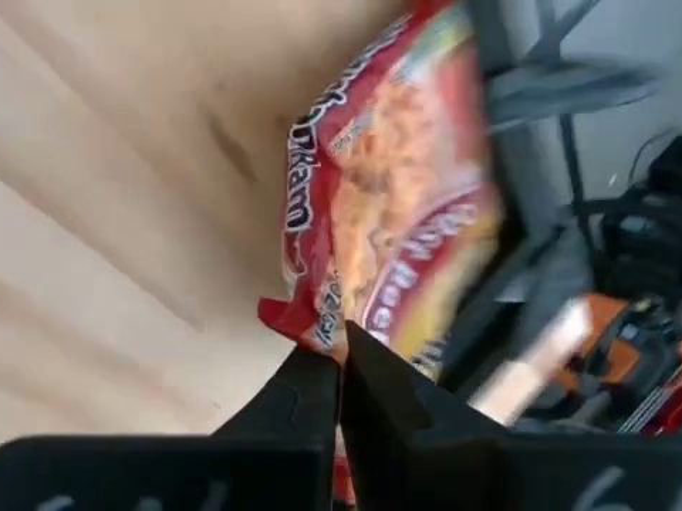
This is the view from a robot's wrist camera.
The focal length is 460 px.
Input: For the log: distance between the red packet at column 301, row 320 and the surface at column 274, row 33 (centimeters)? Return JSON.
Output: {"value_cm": 9.3}
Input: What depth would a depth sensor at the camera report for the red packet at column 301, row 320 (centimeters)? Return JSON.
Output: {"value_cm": 8.9}
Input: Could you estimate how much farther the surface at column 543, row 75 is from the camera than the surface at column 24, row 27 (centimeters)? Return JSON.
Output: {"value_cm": 8.1}
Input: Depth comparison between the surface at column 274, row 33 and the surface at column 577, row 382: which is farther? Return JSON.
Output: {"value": "surface at column 577, row 382"}
